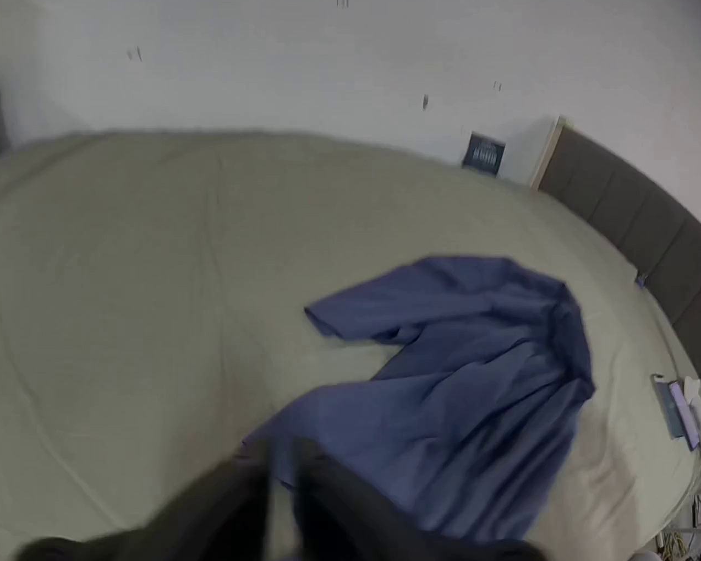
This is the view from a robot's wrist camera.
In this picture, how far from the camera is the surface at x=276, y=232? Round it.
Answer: 40 cm.
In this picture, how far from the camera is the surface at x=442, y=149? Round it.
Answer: 110 cm.
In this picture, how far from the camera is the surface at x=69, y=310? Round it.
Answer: 22 cm.
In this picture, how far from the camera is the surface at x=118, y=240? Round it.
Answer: 31 cm.
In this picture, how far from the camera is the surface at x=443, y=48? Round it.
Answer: 86 cm.
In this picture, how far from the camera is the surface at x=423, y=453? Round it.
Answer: 21 cm.
